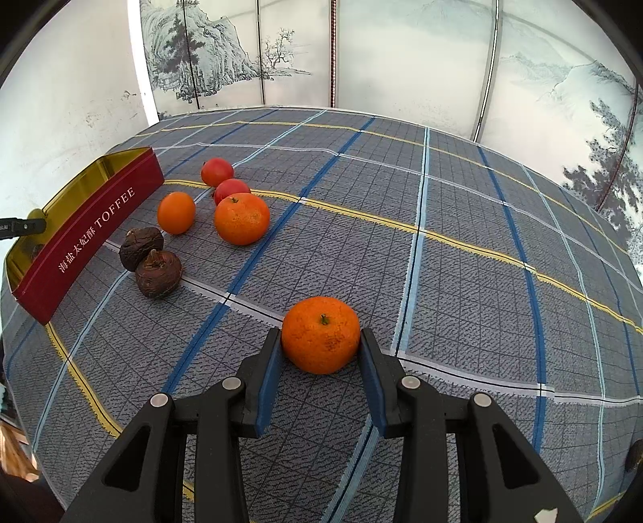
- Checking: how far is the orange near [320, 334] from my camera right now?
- Estimated at 10.4 centimeters.
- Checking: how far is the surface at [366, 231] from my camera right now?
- Estimated at 18.6 centimeters.
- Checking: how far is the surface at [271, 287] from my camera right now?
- Estimated at 15.2 centimeters.
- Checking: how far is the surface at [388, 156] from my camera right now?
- Estimated at 27.8 centimeters.
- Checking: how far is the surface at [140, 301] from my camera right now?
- Estimated at 14.4 centimeters.
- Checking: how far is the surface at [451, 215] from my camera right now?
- Estimated at 20.2 centimeters.
